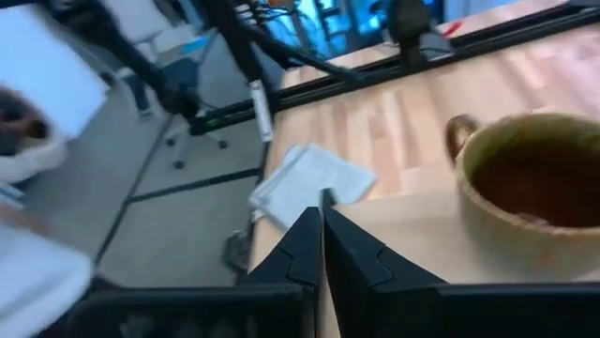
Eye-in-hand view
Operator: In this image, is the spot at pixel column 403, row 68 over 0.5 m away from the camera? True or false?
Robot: True
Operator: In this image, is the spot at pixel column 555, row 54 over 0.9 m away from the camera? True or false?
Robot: False
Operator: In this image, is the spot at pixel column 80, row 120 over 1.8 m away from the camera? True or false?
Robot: True
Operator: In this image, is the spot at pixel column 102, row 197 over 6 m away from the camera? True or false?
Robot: False
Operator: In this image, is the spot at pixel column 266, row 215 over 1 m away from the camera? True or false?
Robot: False
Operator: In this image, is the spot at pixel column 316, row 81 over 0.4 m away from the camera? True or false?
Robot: True
